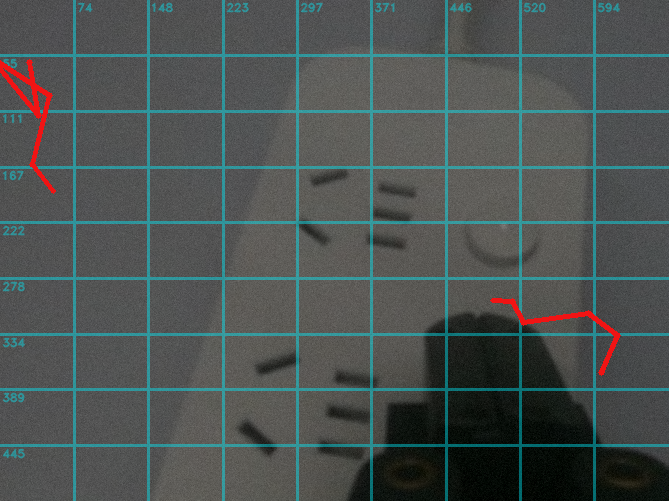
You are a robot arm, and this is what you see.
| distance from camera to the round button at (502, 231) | 4.9 in |
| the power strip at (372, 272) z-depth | 4.8 in |
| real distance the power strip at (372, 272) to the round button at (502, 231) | 1.1 in |
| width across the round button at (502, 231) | 0.6 in |
